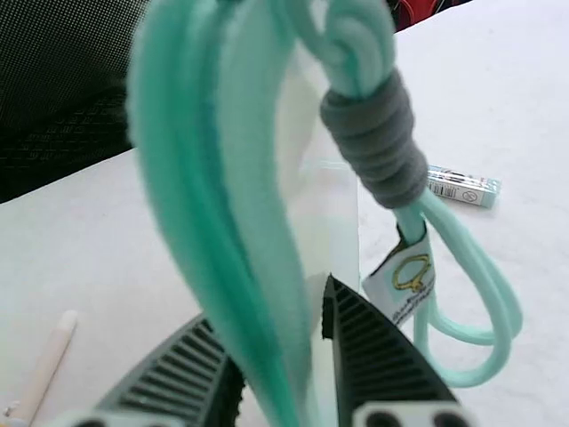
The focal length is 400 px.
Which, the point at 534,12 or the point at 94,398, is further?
the point at 534,12

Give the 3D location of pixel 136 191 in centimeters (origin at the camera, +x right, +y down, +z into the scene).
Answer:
(-13.5, -2.0, 36.4)

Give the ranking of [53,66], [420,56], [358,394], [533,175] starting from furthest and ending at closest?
[53,66], [420,56], [533,175], [358,394]

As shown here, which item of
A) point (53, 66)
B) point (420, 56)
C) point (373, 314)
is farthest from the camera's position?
point (53, 66)

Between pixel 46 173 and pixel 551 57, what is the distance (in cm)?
69.7

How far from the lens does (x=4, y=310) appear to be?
11.61 inches

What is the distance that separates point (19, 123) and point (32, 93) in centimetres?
5.4

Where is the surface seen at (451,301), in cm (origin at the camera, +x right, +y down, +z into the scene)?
(10.3, 5.4, 25.1)

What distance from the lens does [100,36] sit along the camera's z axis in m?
0.591

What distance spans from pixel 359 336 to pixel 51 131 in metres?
0.648

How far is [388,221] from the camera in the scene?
0.989 feet

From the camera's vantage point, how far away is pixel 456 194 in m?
0.305

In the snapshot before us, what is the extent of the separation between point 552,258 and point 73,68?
0.650m

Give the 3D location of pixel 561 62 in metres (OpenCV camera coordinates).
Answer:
(0.288, -0.158, 0.419)

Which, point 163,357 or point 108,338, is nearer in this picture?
point 163,357

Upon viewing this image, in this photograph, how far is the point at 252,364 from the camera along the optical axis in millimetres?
99

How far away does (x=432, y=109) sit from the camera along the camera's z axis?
0.392 metres

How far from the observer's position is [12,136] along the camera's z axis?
620mm

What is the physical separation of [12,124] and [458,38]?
0.653m

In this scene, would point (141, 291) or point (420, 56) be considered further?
point (420, 56)

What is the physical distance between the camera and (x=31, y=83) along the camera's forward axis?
602 millimetres

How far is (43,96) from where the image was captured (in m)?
0.617

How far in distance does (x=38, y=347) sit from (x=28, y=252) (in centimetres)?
9.7
